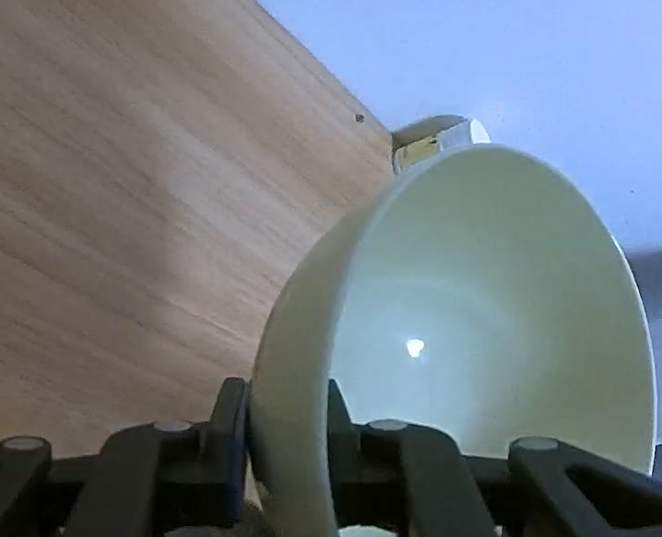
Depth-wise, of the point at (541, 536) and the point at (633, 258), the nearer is the point at (541, 536).
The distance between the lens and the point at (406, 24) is 0.427 meters.
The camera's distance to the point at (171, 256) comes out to 0.313 meters.
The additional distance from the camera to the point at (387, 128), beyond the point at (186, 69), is 0.167 meters.
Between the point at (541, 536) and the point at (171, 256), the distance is 0.258 meters.
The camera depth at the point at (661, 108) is 0.464 meters.
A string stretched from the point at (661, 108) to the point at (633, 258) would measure 0.213 meters.
